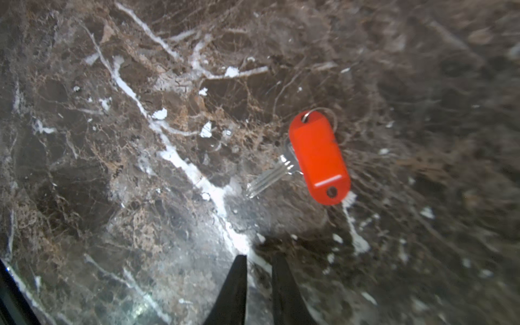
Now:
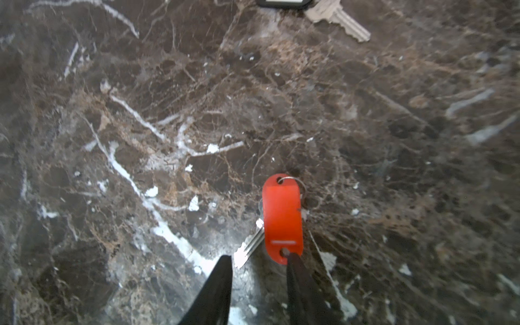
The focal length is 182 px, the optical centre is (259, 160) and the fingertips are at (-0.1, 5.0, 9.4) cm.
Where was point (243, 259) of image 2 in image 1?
[257, 190]
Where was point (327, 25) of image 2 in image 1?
out of view
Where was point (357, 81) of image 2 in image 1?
[412, 6]
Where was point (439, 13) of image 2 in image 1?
out of view
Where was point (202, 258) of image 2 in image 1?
[212, 185]
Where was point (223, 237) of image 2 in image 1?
[236, 166]
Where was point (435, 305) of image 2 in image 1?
[452, 248]
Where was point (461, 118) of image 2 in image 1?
out of view
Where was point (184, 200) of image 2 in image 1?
[195, 126]
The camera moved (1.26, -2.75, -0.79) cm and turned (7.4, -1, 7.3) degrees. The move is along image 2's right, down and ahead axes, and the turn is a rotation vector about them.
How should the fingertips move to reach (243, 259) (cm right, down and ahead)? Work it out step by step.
Same point in image 1: (257, 190)
Lens distortion: small, but non-square pixels can throw off triangulation
Depth: about 11.4 cm
Right of the camera: about -1.0 cm
Down from the camera: about 5.8 cm
From the fingertips = (right, down, depth) - fingertips = (-1.0, 5.8, 11.4) - (-0.1, 5.0, 9.4) = (-0.9, 0.8, 2.0) cm
Between the fingers? maybe
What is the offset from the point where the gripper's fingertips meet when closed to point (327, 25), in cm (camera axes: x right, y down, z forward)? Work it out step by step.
Same point in image 1: out of view, so can't triangulate
Depth: about 12.6 cm
Right of the camera: about 4.7 cm
Down from the camera: about -8.8 cm
From the fingertips = (right, down, depth) - fingertips = (4.7, -8.8, 12.6) - (-0.1, 5.0, 9.4) = (4.8, -13.8, 3.2) cm
Between the fingers? no
